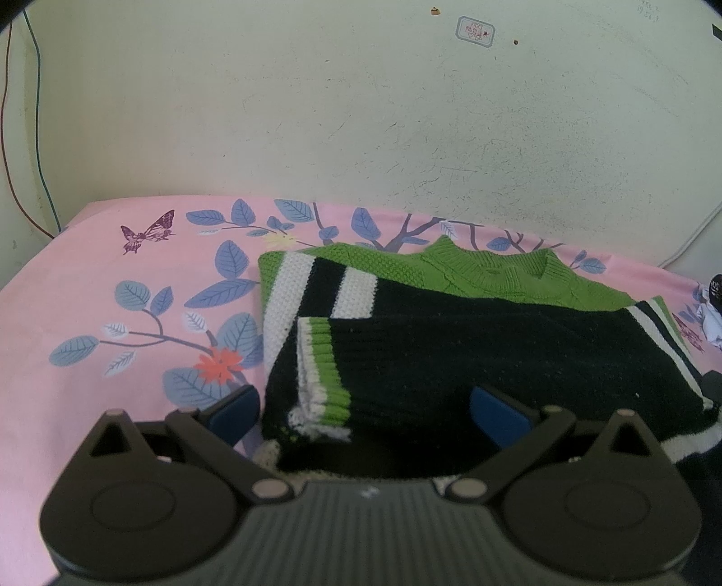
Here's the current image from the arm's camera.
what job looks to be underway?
folding knitwear on a bed

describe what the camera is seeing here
A two-jaw gripper is in front of dark and green knitwear, some of it folded, lying on a pink floral sheet against a pale wall.

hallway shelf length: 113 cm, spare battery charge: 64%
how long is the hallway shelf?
The hallway shelf is 113 cm long.

Which of the knitted sweater at (474,343) and point (468,210) is at the front, depth-wise?
Comparing how far the knitted sweater at (474,343) and point (468,210) are from the camera, the nearer is the knitted sweater at (474,343).

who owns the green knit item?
Can't tell who owns it from a photo.

